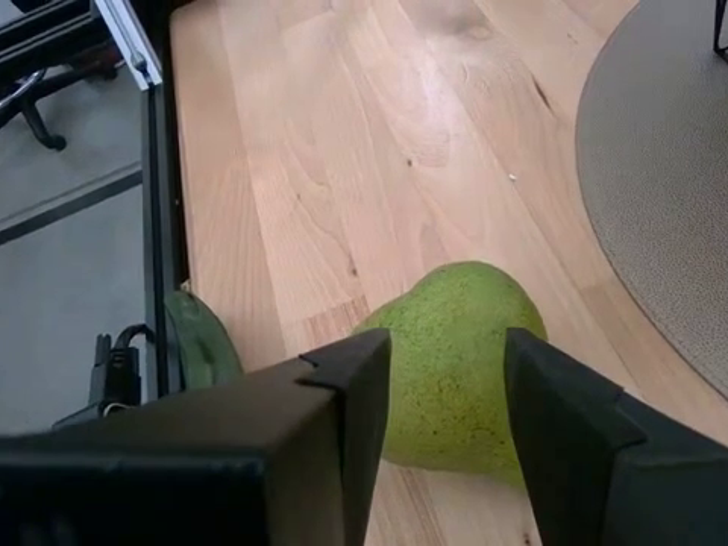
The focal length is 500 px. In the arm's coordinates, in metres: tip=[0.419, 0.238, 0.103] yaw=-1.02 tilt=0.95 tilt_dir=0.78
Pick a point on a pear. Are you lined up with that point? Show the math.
Pear: at (452, 373)
Going straight down, the gripper lands at: (474, 417)
Gap right in the image ~ -0.005 m
Gap up in the image ~ 0.011 m
Image right, in the arm's axes = (cos(yaw), sin(yaw)) = (cos(-1.02), sin(-1.02)) = (0.523, -0.852)
Image up, in the arm's axes = (-sin(yaw), cos(yaw)) = (0.852, 0.523)
Move = gap right * image right + gap up * image up = -0.005 * (0.523, -0.852) + 0.011 * (0.852, 0.523) = (0.007, 0.010) m
New position = tip + move = (0.419, 0.238) + (0.007, 0.010) = (0.426, 0.248) m
Length of the move = sqrt(0.007**2 + 0.010**2) = 0.012 m
Lined up (within 0.02 m)? 0.012 < 0.02, so yes
